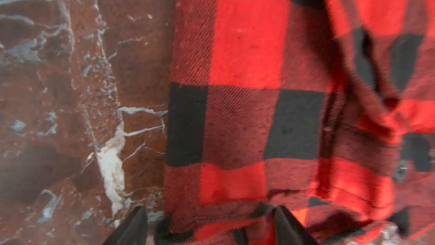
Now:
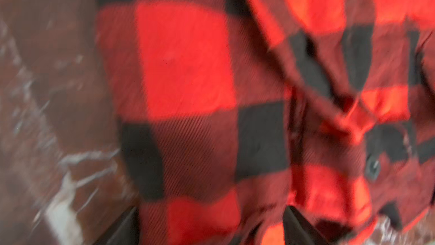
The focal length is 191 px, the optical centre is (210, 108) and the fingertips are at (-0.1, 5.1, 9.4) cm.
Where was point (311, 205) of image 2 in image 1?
[333, 196]
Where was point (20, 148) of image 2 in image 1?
[86, 90]
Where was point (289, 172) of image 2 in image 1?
[316, 162]
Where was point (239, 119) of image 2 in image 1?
[278, 101]
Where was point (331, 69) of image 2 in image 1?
[382, 70]
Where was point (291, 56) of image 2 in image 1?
[352, 49]
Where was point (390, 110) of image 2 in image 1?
[422, 122]
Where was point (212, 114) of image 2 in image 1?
[259, 92]
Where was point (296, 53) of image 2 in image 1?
[356, 47]
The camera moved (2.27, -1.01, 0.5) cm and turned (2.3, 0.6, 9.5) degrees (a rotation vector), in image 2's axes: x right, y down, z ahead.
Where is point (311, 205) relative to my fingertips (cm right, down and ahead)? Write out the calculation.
In image 1: (333, 196)
Lens distortion: small
Without the rotation = (333, 196) rotated by (-2.3, -0.6, -9.5) degrees = (346, 183)
Disparity in x = 346 - 311 = 35 px
Pixels from centre = 346 - 210 = 136 px
Depth = (focal length * move right - pixels from centre * move ahead) / disparity = (191 * 2.27 - 136 * 0.5) / 35 = (433.57 - 68) / 35 = 365.57 / 35 = 10.4 cm
Right of the camera ~ 5.4 cm
Down from the camera ~ 5.0 cm
From the fingertips = (right, down, depth) - fingertips = (5.4, 5.0, 10.4) - (-0.1, 5.1, 9.4) = (5.5, -0.1, 1.0) cm
Between the fingers? no
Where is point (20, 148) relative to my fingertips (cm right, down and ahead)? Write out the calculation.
In image 1: (86, 90)
Lens distortion: small
Without the rotation = (86, 90) rotated by (-2.3, -0.6, -9.5) degrees = (83, 119)
Disparity in x = 83 - 20 = 63 px
Pixels from centre = 83 - 210 = -127 px
Depth = (focal length * move right - pixels from centre * move ahead) / disparity = (191 * 2.27 - (-127) * 0.5) / 63 = (433.57 - (-63.5)) / 63 = 497.07 / 63 = 7.9 cm
Right of the camera ~ -7.9 cm
Down from the camera ~ 1.5 cm
From the fingertips = (right, down, depth) - fingertips = (-7.9, 1.5, 7.9) - (-0.1, 5.1, 9.4) = (-7.8, -3.6, -1.5) cm
Between the fingers? no
